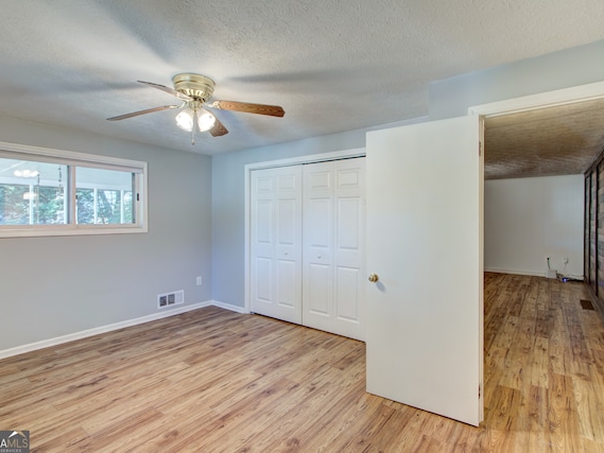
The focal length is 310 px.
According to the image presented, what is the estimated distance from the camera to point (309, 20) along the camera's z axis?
154cm

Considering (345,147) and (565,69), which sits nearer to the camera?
(565,69)

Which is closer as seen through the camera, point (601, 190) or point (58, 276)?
point (58, 276)

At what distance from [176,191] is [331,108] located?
8.72 ft

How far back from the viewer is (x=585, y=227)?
21.0 feet

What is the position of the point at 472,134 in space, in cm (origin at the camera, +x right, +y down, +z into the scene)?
(107, -58, 195)

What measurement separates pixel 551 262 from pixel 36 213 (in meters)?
9.20

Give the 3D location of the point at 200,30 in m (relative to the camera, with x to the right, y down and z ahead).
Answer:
(-0.53, -1.02, 1.61)

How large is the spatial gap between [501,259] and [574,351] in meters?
5.07

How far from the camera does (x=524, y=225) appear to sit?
734 cm

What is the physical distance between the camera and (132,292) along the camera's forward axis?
392cm

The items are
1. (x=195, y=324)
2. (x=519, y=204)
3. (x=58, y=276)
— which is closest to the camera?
(x=58, y=276)

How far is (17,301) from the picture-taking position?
3087 millimetres

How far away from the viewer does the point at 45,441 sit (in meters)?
1.87

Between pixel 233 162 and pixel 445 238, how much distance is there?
3.35m

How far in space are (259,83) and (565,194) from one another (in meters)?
7.62

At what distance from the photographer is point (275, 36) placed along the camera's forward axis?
5.48 ft

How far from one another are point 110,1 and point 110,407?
2.49m

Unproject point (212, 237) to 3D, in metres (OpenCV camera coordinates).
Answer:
(-1.39, 0.16, 4.86)

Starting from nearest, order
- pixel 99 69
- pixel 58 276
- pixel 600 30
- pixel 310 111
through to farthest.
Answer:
1. pixel 600 30
2. pixel 99 69
3. pixel 310 111
4. pixel 58 276

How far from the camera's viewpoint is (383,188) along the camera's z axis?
230 cm

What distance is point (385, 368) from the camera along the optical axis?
7.60 feet
